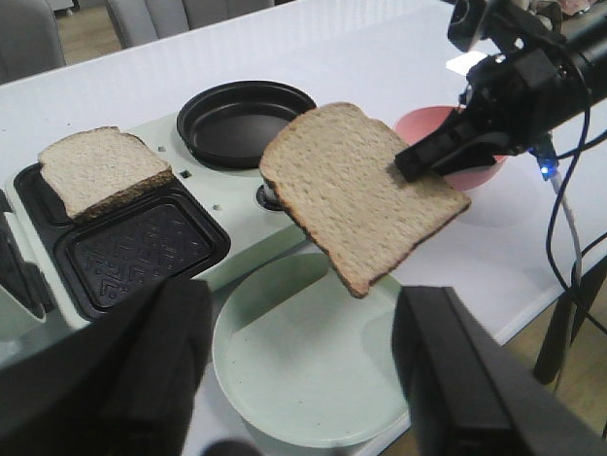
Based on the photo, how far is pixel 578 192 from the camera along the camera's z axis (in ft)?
1.86

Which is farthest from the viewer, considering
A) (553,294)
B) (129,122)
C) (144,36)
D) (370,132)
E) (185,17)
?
(185,17)

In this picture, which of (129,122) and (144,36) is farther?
(144,36)

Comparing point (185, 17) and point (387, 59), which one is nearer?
point (387, 59)

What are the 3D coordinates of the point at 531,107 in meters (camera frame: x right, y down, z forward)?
(0.151, -0.080, 0.313)

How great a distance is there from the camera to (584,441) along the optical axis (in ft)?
0.22

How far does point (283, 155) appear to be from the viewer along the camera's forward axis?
356mm

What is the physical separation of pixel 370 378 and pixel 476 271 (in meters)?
0.17

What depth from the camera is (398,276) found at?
0.48m

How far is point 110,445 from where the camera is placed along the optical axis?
0.257 feet

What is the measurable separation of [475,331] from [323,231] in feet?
0.79

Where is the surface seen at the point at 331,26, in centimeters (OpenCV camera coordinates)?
(5.5, -39.6, 92.4)

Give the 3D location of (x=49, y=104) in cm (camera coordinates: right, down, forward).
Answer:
(-39.3, -19.1, 73.6)

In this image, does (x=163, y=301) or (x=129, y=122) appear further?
(x=129, y=122)

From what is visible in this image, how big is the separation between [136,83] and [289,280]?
496 mm

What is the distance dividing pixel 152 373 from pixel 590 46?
0.36 m

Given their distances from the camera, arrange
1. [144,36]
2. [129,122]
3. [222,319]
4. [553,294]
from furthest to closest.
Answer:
[144,36], [129,122], [553,294], [222,319]

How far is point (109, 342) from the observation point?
0.08m

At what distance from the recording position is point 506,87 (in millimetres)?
312

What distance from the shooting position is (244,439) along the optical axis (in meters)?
0.38

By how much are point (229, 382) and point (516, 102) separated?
30.2 cm

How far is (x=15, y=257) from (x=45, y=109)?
42.6 cm

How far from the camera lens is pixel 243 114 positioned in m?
0.60
